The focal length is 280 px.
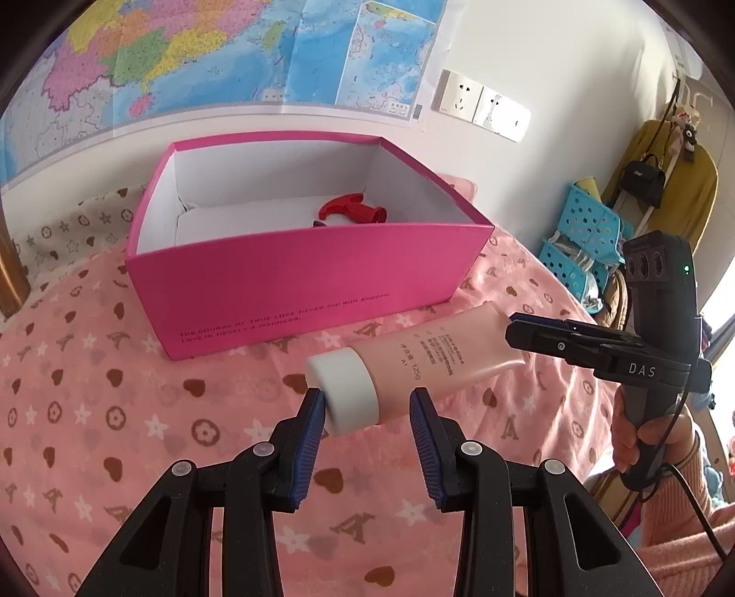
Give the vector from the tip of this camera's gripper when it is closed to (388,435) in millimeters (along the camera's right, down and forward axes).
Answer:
(15, 47, 64)

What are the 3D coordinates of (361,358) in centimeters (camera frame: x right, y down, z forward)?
(-0.4, 1.7, 13.4)

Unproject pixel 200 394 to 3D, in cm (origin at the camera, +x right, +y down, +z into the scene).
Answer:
(-12.4, 5.2, 17.8)

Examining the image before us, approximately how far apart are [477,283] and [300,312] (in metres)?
0.234

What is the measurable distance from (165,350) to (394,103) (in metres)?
0.445

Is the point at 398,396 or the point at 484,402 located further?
the point at 484,402

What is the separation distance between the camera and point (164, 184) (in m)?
0.209

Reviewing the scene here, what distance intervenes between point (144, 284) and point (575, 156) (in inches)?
38.79

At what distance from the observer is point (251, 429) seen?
0.567ft

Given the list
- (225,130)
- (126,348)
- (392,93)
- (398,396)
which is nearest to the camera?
(398,396)

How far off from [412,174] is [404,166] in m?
0.020

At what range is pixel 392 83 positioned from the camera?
0.313 m

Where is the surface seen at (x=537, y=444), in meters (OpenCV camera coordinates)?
(0.149, 0.107, 0.201)

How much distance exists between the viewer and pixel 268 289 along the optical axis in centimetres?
18.1

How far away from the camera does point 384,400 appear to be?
12.9 centimetres

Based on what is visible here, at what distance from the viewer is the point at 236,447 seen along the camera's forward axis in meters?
0.161

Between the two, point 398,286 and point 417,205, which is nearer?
point 398,286

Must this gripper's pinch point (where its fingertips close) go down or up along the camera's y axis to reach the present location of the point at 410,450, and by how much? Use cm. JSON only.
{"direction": "down", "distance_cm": 5.8}

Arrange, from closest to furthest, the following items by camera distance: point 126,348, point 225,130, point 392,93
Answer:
1. point 126,348
2. point 225,130
3. point 392,93

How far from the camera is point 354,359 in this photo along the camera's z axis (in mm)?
133

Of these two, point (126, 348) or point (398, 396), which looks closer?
point (398, 396)

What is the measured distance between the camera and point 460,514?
0.526 feet

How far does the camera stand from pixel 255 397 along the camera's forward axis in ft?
0.624

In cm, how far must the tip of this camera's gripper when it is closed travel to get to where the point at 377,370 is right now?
1.3

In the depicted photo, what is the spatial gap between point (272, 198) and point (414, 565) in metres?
0.437

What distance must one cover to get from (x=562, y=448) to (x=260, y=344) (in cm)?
29.1

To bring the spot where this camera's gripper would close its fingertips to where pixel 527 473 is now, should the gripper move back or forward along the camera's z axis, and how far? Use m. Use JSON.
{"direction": "back", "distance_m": 0.063}
